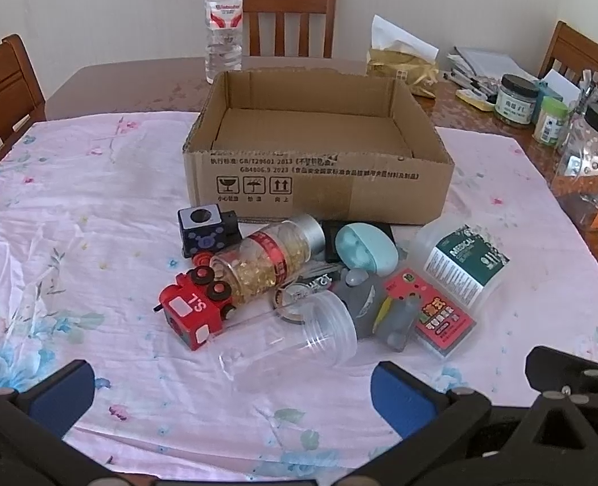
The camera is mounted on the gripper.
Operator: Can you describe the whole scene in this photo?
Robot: A table with a floral cloth holds an open, empty cardboard box with a pile of small items in front of it, including toys and clear plastic containers. Behind and beside the box are a plastic bottle, a pack of tissues and some jars, with wooden chairs around the table. Dark gripper parts with blue pads show at the bottom of the view.
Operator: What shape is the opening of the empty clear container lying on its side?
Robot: Round
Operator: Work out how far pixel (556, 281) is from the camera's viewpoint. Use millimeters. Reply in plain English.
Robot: It's about 381 mm away.
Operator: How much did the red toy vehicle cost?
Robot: The photo can't tell us.
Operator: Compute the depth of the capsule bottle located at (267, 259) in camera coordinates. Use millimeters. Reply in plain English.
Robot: It's about 319 mm away.
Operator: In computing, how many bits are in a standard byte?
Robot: Eight
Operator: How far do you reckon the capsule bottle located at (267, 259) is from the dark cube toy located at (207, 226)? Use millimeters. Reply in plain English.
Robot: Around 57 mm.
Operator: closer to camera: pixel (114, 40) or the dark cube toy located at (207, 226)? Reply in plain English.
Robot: The dark cube toy located at (207, 226) is closest.
